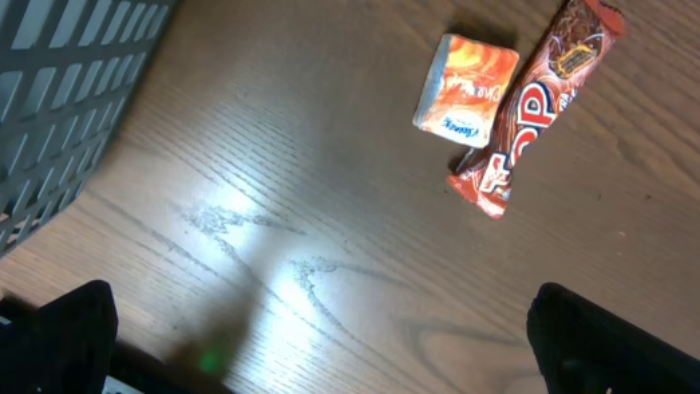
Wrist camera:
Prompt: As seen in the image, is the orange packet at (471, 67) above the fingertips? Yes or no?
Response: yes

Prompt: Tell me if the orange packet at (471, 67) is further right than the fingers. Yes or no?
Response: yes

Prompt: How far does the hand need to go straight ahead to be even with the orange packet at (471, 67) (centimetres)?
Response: 23.3 centimeters

